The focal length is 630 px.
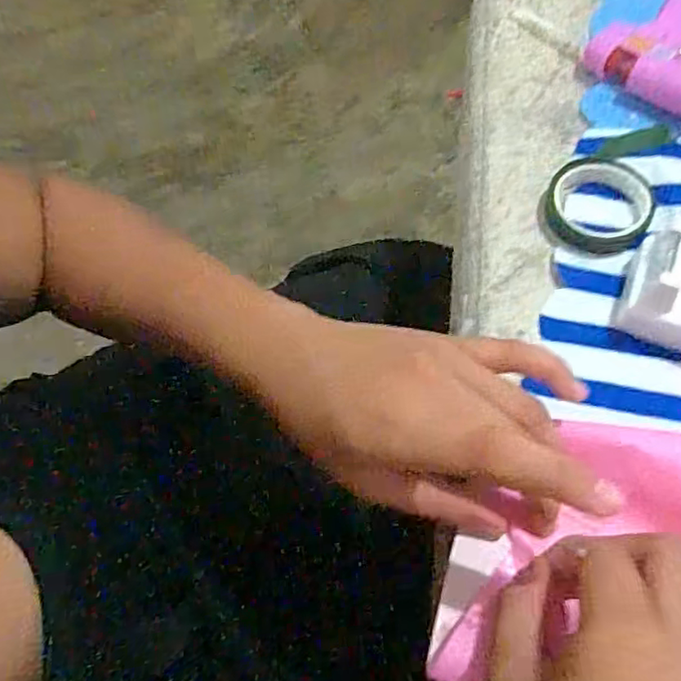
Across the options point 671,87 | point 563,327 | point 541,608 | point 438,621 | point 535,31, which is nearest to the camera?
point 541,608

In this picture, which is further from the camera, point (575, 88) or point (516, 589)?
point (575, 88)

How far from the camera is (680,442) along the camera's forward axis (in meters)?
0.273

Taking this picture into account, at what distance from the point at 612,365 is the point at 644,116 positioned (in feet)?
0.515

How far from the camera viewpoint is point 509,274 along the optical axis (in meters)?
0.339

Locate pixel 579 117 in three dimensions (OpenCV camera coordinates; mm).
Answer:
(144, -133, 378)

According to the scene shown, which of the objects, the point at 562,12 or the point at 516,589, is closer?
the point at 516,589

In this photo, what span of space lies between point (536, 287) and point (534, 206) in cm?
5.2

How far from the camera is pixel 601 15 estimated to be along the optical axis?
1.344ft

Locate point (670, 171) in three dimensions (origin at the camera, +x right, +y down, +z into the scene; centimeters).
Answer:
(18.4, -9.3, 34.9)

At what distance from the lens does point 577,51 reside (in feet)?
1.317

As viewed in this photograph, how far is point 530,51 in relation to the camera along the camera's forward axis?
1.353 feet

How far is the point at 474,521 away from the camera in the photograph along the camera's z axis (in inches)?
10.81

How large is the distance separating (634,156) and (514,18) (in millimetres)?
144

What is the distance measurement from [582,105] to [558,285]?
128mm

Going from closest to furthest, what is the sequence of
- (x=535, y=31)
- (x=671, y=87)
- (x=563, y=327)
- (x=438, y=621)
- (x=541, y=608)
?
(x=541, y=608) → (x=438, y=621) → (x=563, y=327) → (x=671, y=87) → (x=535, y=31)

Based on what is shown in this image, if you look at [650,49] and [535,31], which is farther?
[535,31]

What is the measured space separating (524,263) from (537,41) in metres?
0.173

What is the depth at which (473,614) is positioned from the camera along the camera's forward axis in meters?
0.256

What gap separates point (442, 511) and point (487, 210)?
17.6cm

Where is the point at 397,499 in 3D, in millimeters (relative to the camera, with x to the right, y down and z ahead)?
(26, 70, 279)

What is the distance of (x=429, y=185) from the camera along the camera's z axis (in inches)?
14.84

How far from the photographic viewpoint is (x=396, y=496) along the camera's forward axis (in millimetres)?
278
